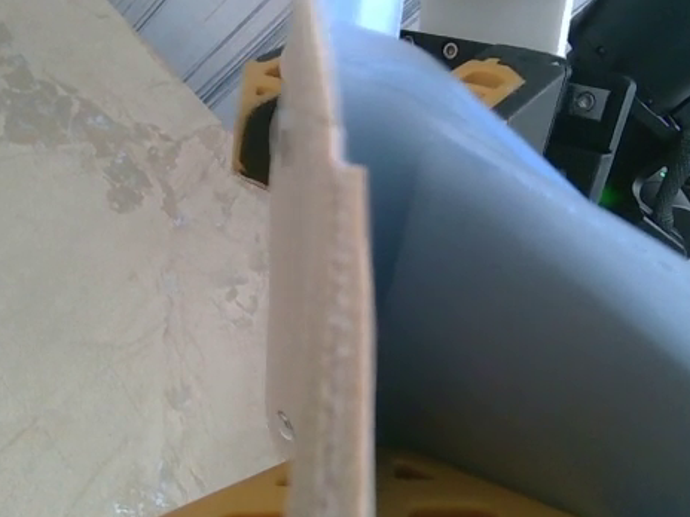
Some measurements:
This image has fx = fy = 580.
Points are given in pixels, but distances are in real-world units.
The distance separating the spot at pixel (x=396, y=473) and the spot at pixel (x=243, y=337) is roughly 41.6 cm.
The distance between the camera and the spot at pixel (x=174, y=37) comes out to 65.7 cm.
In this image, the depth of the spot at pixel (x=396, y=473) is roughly 8.1 cm.
